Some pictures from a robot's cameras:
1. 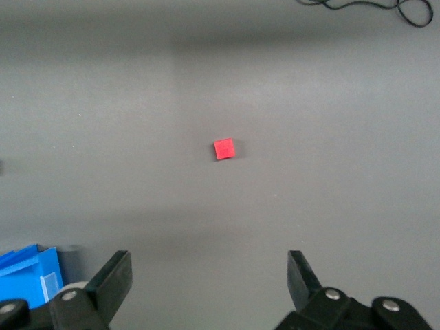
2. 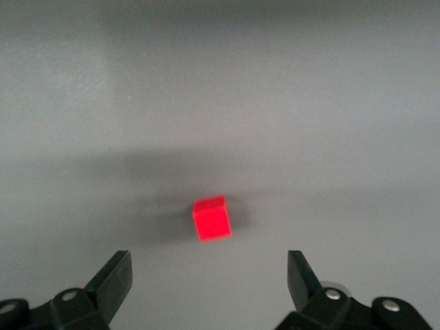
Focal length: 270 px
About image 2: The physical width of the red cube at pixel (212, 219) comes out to 36 millimetres.
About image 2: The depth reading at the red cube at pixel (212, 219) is 273 millimetres.
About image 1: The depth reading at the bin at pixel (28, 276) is 582 millimetres.
